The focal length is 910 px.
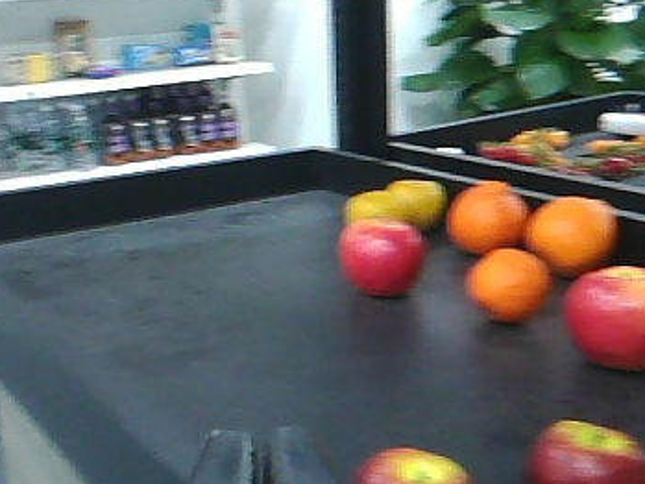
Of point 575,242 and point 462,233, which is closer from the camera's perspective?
point 575,242

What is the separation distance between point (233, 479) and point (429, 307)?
3.080ft

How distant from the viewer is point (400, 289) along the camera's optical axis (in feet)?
3.422

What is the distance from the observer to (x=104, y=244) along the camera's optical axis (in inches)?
50.50

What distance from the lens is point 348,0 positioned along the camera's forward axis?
152.0cm

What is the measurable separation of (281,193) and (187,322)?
1.989 feet

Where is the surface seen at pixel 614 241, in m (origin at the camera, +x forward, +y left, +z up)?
(1.120, -0.344, 0.000)

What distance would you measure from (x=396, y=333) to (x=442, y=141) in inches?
33.68

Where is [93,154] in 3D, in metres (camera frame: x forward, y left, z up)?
(3.085, 0.784, 0.300)

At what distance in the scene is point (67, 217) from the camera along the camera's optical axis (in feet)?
4.465

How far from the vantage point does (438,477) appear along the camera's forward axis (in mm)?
535

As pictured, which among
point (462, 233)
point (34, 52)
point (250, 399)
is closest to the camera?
point (250, 399)

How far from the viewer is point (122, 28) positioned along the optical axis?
3.291m

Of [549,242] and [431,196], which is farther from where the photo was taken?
[431,196]

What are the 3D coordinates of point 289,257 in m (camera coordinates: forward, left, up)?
(1.218, 0.045, -0.022)

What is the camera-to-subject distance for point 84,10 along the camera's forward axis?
125.37 inches

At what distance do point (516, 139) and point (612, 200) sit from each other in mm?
585

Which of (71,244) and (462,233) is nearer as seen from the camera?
(462,233)

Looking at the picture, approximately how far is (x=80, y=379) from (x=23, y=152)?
8.401 ft

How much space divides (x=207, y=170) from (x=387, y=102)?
32.7 centimetres

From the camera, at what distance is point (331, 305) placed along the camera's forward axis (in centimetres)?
103.9

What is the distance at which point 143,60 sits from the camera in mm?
3226

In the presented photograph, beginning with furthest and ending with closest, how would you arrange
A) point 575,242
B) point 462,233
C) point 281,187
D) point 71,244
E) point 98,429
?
point 281,187 > point 71,244 > point 462,233 > point 575,242 > point 98,429
